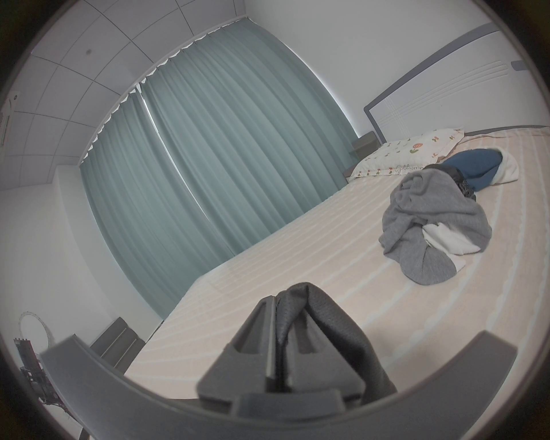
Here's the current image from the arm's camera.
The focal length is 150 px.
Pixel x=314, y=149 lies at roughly 1.28 m from the camera.
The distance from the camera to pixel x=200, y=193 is 1.31 m.
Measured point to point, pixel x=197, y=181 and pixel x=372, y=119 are 1.63 m apart.
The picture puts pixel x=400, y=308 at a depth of 0.17 m.
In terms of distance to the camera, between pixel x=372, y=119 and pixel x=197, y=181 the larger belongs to pixel x=197, y=181.
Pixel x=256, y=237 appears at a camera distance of 1.41 m.
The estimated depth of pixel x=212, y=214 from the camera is 1.36 m.
